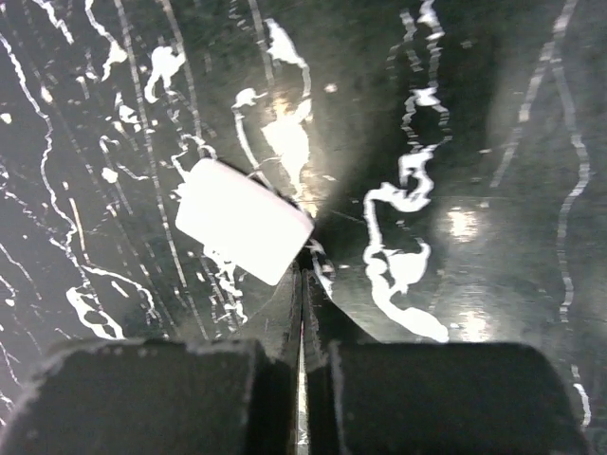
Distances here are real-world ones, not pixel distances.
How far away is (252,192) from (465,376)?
4.42 inches

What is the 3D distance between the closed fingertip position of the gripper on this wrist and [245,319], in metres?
0.044

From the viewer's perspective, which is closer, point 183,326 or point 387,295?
point 387,295

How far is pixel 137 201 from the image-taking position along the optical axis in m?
0.156

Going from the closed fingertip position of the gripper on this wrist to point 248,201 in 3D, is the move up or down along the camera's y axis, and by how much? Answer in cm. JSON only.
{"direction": "up", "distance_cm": 3.0}

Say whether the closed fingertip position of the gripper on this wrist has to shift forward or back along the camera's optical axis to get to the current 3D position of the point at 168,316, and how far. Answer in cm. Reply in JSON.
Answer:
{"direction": "forward", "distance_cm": 3.9}

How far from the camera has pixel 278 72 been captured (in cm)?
11.5

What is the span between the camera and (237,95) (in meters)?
0.122

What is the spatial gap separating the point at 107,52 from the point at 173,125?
0.032 metres

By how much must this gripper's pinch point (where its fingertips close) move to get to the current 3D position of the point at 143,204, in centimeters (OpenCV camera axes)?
(-6.7, -3.1, 0.7)

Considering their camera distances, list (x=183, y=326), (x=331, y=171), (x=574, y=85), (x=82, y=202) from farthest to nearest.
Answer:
(x=183, y=326) > (x=82, y=202) > (x=331, y=171) > (x=574, y=85)

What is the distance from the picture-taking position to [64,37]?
12.7 cm

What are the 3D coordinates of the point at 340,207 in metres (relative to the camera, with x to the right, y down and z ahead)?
(0.012, -0.009, 0.132)

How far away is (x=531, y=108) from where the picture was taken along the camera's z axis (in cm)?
10.2

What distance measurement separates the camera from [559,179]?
4.28 inches

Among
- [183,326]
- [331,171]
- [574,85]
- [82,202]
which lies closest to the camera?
[574,85]

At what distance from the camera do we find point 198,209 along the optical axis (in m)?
0.145

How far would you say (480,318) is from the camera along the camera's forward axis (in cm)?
14.0

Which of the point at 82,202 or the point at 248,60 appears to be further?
the point at 82,202

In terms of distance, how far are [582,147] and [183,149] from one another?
128mm

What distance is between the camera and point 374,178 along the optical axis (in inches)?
4.87

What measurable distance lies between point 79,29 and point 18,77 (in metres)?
0.038

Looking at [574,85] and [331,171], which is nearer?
[574,85]

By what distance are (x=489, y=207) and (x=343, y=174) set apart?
0.048 metres

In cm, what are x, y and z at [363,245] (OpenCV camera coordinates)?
(2.1, 0.5, 13.8)

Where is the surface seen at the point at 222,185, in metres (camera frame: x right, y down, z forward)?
(-0.031, -0.017, 0.137)

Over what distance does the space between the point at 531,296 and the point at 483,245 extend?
0.089 ft
